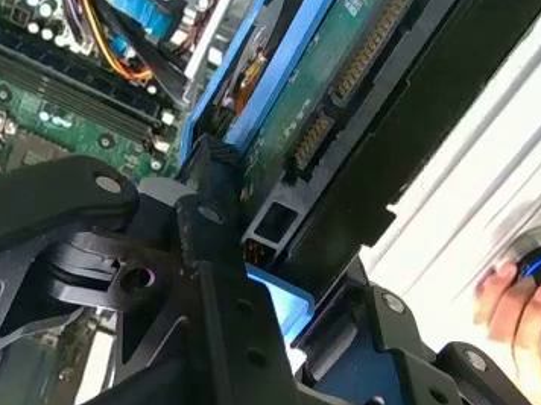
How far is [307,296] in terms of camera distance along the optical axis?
0.13m

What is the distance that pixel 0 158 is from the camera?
1.380 feet

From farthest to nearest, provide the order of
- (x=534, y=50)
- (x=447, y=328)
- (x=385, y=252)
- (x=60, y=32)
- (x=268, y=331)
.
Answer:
1. (x=447, y=328)
2. (x=385, y=252)
3. (x=534, y=50)
4. (x=60, y=32)
5. (x=268, y=331)

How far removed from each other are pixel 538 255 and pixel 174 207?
0.42m

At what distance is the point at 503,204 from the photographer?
1.573 feet

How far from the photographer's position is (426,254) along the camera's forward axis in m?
0.50

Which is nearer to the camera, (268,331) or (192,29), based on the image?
(268,331)

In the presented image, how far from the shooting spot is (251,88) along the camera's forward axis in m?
0.16

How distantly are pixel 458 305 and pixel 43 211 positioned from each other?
485 millimetres

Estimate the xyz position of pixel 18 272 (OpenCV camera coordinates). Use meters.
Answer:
(-0.039, 0.011, 0.091)

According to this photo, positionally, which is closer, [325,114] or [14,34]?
[325,114]

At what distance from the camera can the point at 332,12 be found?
0.13 metres

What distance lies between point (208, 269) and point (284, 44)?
0.07 metres

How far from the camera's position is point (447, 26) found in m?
0.11

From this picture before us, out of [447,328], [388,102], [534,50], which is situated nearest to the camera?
[388,102]

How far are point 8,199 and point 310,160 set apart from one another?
5.7 centimetres

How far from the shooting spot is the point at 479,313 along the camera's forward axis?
49.0cm

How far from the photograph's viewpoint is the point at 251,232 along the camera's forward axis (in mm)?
125

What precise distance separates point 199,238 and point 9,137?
0.35 metres

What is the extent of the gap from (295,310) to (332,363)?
13 mm

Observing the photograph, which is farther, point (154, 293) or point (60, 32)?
point (60, 32)

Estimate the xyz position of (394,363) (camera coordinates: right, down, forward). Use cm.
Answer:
(2.1, 2.7, 10.2)

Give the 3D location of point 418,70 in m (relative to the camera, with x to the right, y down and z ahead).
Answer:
(0.026, -0.023, 0.110)
